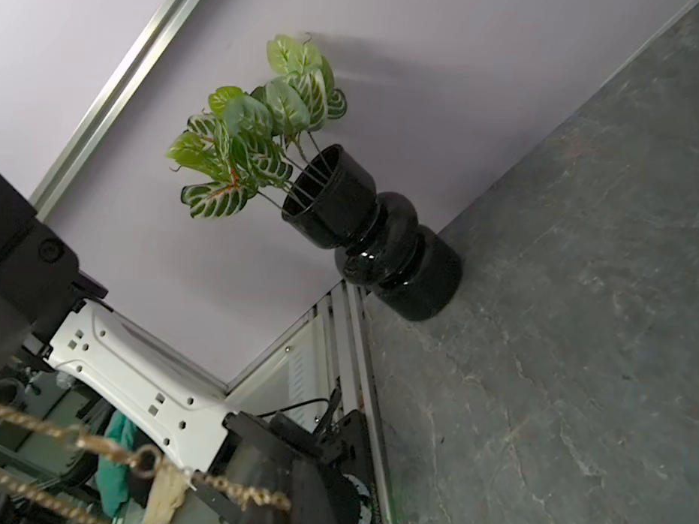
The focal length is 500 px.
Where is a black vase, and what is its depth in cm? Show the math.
Position in the image: (394, 257)
Edge pixels: (305, 169), (445, 305)
Size in the image = √((445 - 305)² + (305 - 169)²) = 195 px
Actual size ≈ 19.5 cm
Distance from the camera = focal length · actual size / size in the image = 500 · 19.5 / 195 = 50.0 cm
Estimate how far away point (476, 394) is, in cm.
43.1
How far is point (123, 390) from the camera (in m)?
0.441
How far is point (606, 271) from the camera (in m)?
0.400
